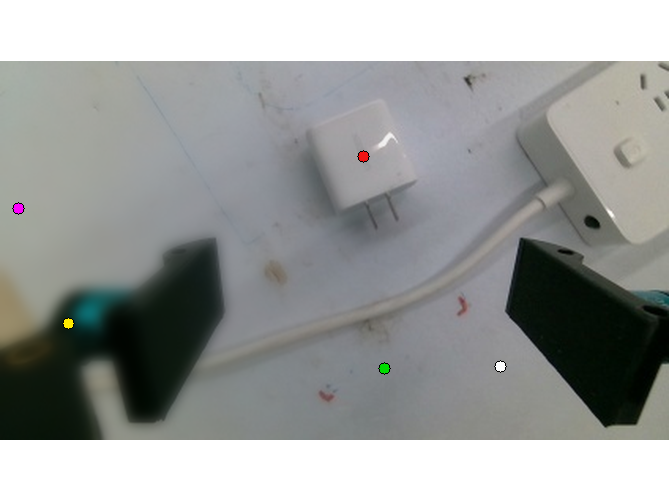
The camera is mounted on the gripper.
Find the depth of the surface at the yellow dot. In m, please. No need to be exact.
0.07 m

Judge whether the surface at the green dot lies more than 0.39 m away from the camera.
no

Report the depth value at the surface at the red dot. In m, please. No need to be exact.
0.18 m

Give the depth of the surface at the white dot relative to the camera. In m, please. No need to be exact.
0.20 m

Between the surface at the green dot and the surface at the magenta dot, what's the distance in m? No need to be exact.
0.25 m

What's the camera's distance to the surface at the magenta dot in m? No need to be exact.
0.21 m

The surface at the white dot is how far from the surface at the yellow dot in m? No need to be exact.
0.21 m

